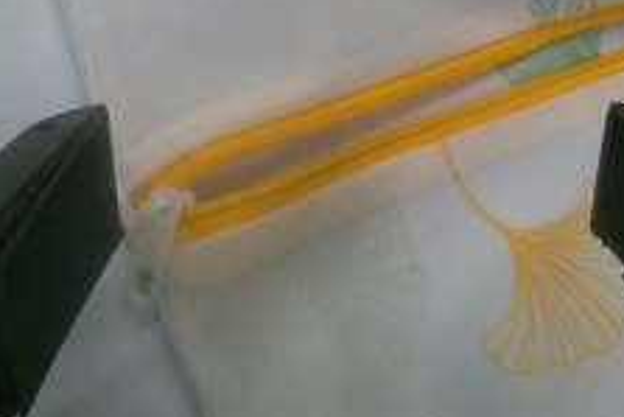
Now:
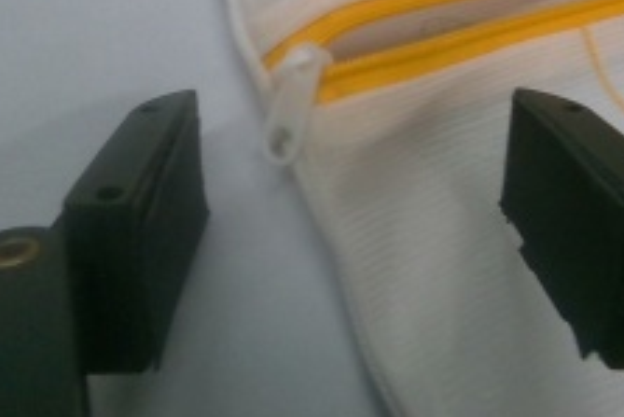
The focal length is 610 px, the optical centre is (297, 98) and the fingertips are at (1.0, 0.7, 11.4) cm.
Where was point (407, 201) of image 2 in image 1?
[276, 331]
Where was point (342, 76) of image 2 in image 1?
[203, 217]
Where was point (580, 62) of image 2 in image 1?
[441, 175]
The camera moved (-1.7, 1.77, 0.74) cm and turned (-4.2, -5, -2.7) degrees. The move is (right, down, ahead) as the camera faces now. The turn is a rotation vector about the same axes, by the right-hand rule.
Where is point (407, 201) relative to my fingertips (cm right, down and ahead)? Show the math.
Same point in image 1: (276, 331)
Lens distortion: small
Without the rotation = (276, 331) rotated by (4.2, 5, 2.7) degrees = (319, 281)
Disparity in x = 319 − 407 = -88 px
Pixels from centre = 319 − 297 = 22 px
Depth = (focal length × move right − pixels from centre × move ahead) ÷ disparity = (610 × (-1.7) − 22 × 0.74) ÷ (-88) = (-1037 − 16.28) ÷ (-88) = -1053.28 ÷ (-88) = 12.0 cm
Right of the camera = (x − centre x) × depth ÷ focal length = (407 − 297) × 12.0 ÷ 610 = 2.2 cm
Down from the camera = (y − centre y) × depth ÷ focal length = (201 − 98) × 12.0 ÷ 610 = 2.0 cm
Offset = (right, down, depth) − fingertips = (2.2, 2.0, 12.0) − (1.0, 0.7, 11.4) = (1.2, 1.3, 0.6) cm
Between the fingers? maybe
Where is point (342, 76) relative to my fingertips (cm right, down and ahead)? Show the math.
Same point in image 1: (203, 217)
Lens distortion: small
Without the rotation = (203, 217) rotated by (4.2, 5, 2.7) degrees = (253, 167)
Disparity in y = 167 − 76 = 91 px
Pixels from centre = 167 − 98 = 69 px
Depth = (focal length × move down − pixels from centre × move ahead) ÷ disparity = (610 × 1.77 − 69 × 0.74) ÷ 91 = (1079.7 − 51.06) ÷ 91 = 1028.64 ÷ 91 = 11.3 cm
Right of the camera = (x − centre x) × depth ÷ focal length = (342 − 297) × 11.3 ÷ 610 = 0.8 cm
Down from the camera = (y − centre y) × depth ÷ focal length = (76 − 98) × 11.3 ÷ 610 = -0.4 cm
Offset = (right, down, depth) − fingertips = (0.8, -0.4, 11.3) − (1.0, 0.7, 11.4) = (-0.2, -1.1, -0.1) cm
Between the fingers? maybe
